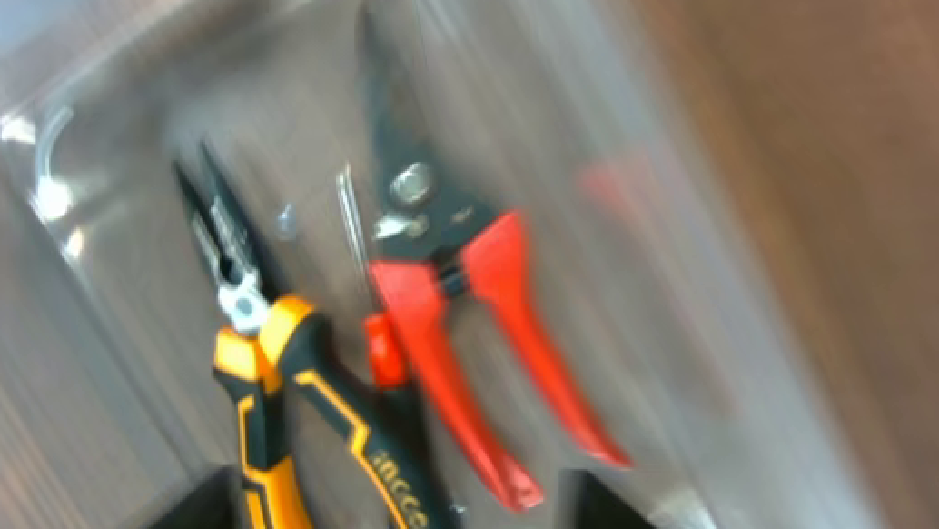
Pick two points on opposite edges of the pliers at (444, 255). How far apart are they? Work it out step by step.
Real size ≈ 5.2 cm
Edges: (376, 286), (523, 221)
Size in the image = sqrt((523 - 376)^2 + (286 - 221)^2) = 161 px
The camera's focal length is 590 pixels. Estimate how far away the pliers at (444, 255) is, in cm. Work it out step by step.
Depth = focal length * real size / size in the image = 590 * 5.2 / 161 = 19.1 cm
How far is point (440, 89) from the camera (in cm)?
19.7
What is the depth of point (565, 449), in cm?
21.2
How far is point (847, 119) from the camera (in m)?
0.189
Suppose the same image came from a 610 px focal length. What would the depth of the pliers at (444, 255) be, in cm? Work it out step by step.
Depth = focal length * real size / size in the image = 610 * 5.2 / 161 = 19.7 cm
